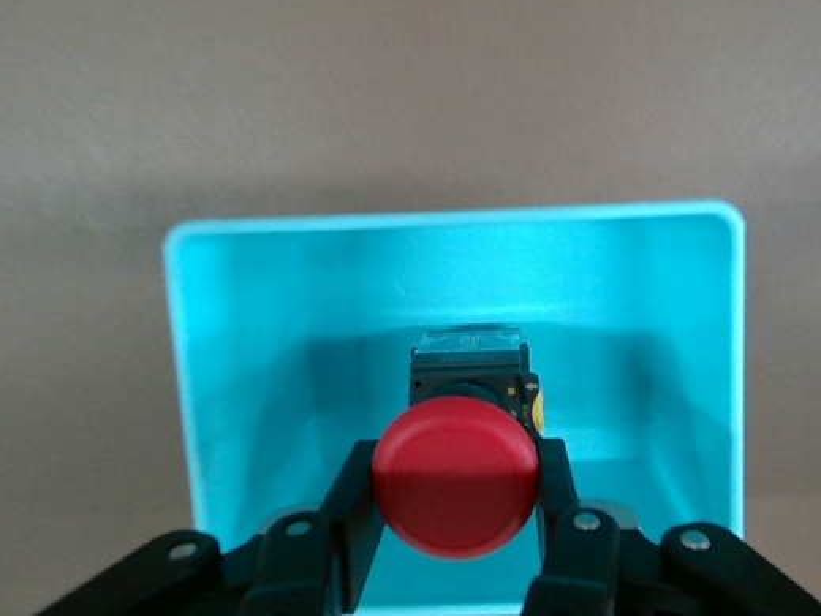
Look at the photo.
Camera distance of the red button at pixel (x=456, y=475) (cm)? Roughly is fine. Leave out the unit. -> 13
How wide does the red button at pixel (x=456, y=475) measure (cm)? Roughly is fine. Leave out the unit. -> 4
